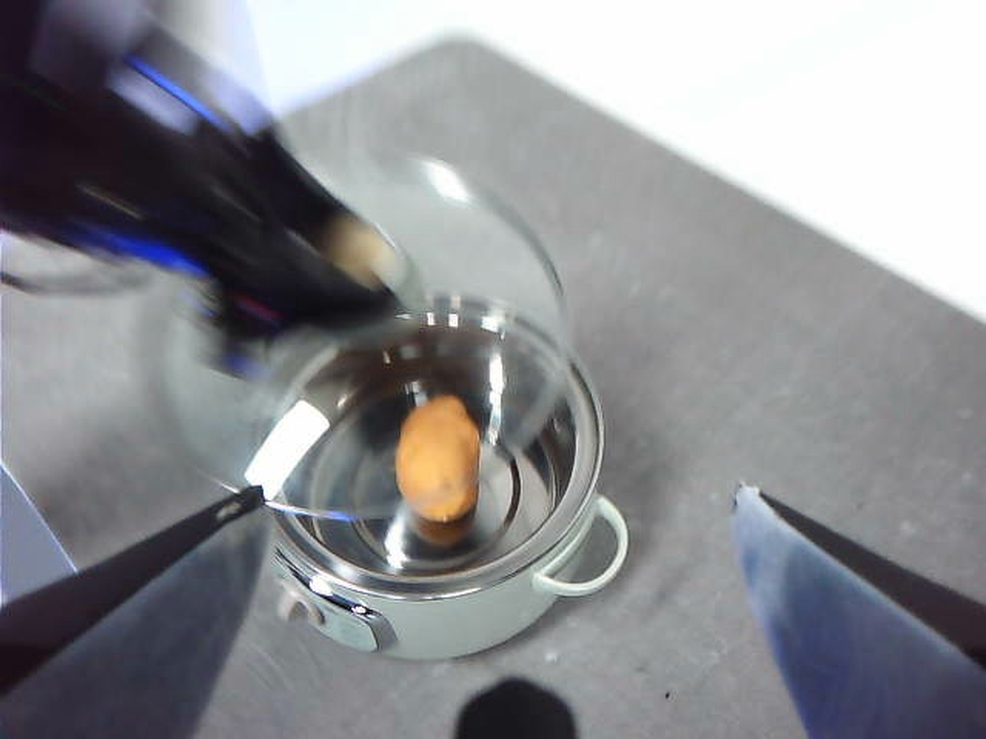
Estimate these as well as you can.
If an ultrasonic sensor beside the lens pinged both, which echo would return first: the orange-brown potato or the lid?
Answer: The orange-brown potato.
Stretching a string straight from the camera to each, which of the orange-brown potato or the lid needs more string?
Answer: The lid.
